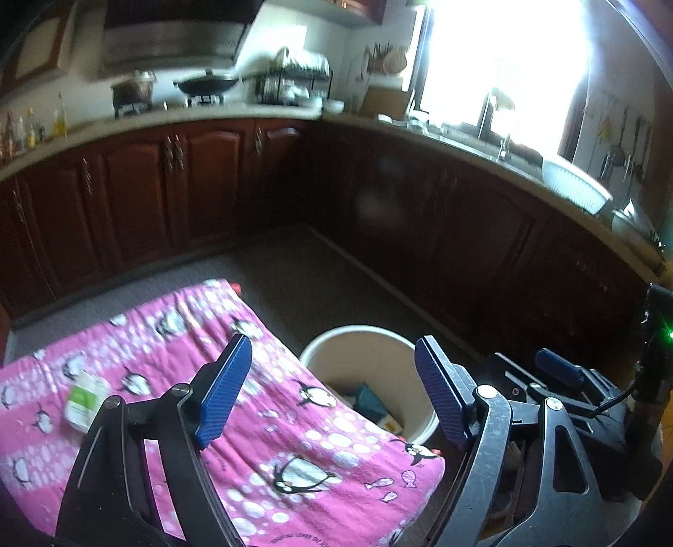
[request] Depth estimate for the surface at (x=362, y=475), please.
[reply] 196 millimetres
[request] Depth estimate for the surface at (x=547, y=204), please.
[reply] 633 millimetres
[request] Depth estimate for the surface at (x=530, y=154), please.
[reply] 980 millimetres
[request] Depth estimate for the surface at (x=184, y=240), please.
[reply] 1171 millimetres
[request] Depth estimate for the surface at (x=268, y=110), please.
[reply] 1056 millimetres
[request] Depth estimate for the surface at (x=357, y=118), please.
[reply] 1111 millimetres
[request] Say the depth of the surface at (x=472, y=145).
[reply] 1218 millimetres
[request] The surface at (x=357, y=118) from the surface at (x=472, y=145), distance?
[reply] 701 millimetres
